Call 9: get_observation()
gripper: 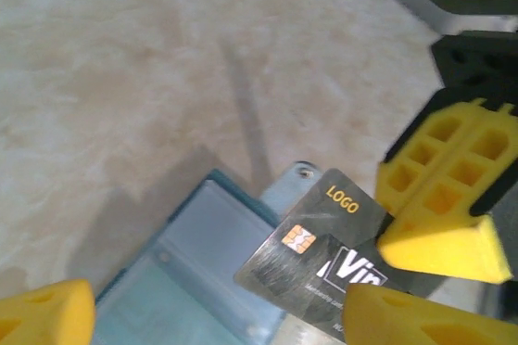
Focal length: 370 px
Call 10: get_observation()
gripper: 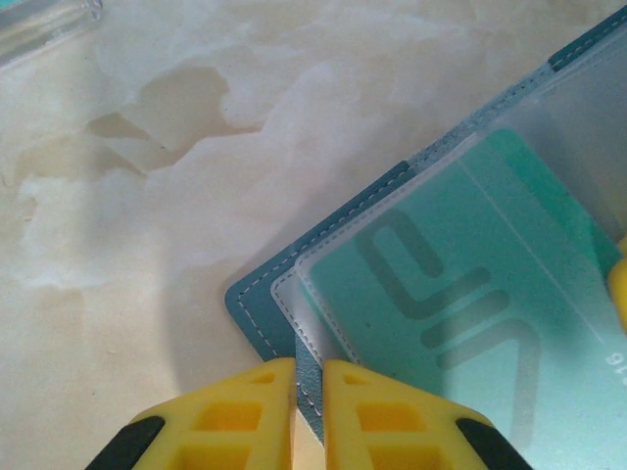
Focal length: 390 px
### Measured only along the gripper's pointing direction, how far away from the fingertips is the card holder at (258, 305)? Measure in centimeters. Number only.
1.1

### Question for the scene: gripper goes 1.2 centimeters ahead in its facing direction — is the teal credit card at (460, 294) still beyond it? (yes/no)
Yes.

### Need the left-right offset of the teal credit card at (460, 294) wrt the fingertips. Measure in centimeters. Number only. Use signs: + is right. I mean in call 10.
4.6

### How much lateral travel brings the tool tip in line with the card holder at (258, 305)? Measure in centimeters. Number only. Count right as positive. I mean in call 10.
-1.3

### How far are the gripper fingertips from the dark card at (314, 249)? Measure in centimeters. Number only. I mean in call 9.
5.2

